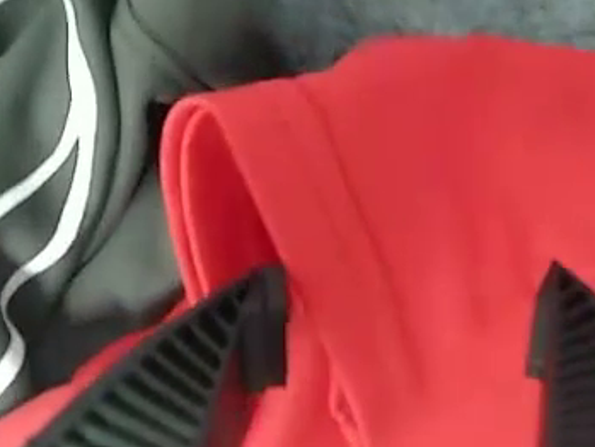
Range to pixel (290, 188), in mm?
134
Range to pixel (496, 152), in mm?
149
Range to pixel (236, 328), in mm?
115
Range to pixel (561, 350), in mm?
107
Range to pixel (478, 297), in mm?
154
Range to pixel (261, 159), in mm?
132
